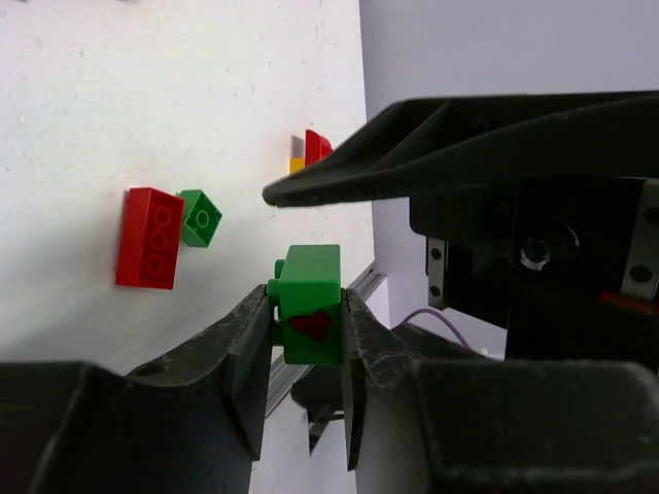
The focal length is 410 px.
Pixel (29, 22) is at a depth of 20.8 centimeters.
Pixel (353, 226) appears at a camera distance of 67.2 centimeters.
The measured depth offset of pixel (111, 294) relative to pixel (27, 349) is 4.6 centimeters.
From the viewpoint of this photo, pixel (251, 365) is 9.8 centimeters away.
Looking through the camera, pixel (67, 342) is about 23.1 centimeters away.
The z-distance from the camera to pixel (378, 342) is 9.1 centimeters.
